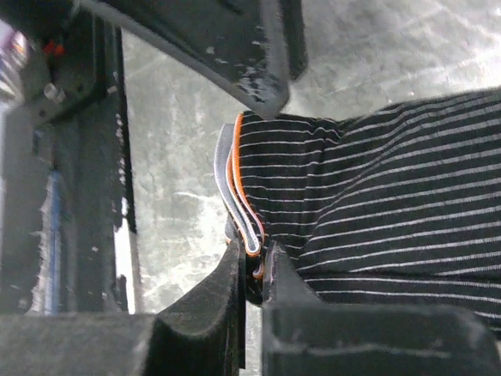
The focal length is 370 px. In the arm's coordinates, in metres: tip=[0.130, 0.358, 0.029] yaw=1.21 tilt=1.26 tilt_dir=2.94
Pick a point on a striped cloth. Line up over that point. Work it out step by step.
Striped cloth: at (452, 199)
Going straight down, the gripper lands at: (285, 260)
Offset right in the image ≈ 0.071 m
Offset up in the image ≈ 0.014 m
Image right, in the arm's axes = (cos(yaw), sin(yaw)) = (cos(1.21), sin(1.21)) = (0.353, 0.936)
Image up, in the arm's axes = (-sin(yaw), cos(yaw)) = (-0.936, 0.353)
Move = offset right * image right + offset up * image up = 0.071 * (0.353, 0.936) + 0.014 * (-0.936, 0.353) = (0.012, 0.071) m
New position = tip + move = (0.130, 0.358) + (0.012, 0.071) = (0.142, 0.429) m
Distance to move = sqrt(0.012^2 + 0.071^2) = 0.072 m
Lined up before moving (within 0.02 m)? 0.072 >= 0.02, so no
